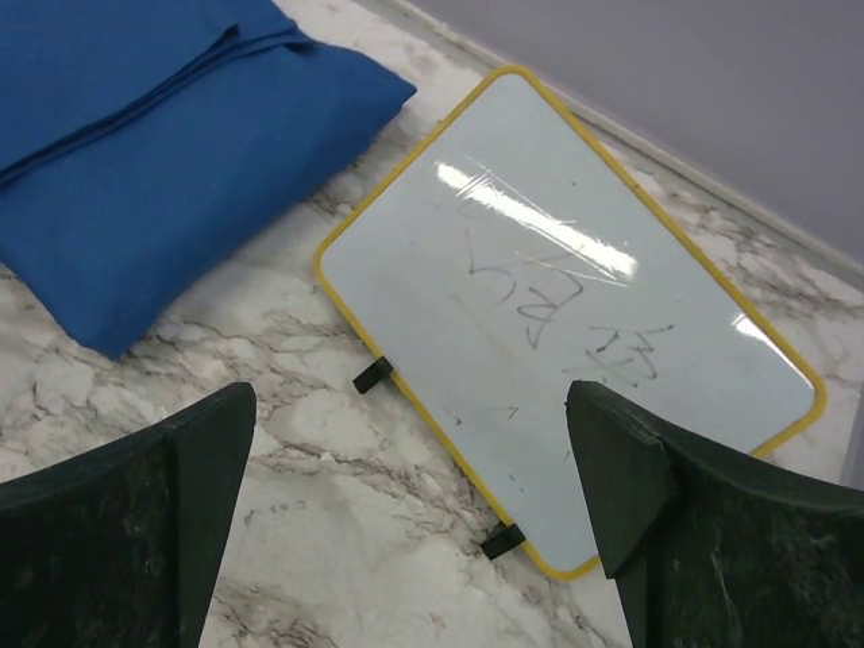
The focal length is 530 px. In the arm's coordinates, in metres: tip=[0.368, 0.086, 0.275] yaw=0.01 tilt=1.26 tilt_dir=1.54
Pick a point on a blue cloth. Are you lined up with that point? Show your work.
Blue cloth: at (118, 219)
Going straight down, the gripper lands at: (370, 481)
Error right in the image ≈ -0.179 m
Error up in the image ≈ 0.162 m
Image right, in the arm's axes = (cos(yaw), sin(yaw)) = (cos(0.01), sin(0.01)) = (1.000, 0.010)
Image up, in the arm's axes = (-sin(yaw), cos(yaw)) = (-0.010, 1.000)
Move = error right · image right + error up · image up = -0.179 · (1.000, 0.010) + 0.162 · (-0.010, 1.000) = (-0.181, 0.160) m
Goal = tip + move = (0.368, 0.086) + (-0.181, 0.160) = (0.187, 0.246) m
Distance to move = √((-0.181)² + 0.160²) = 0.242 m
Lined up (within 0.02 m)? 0.242 ≥ 0.02, so no
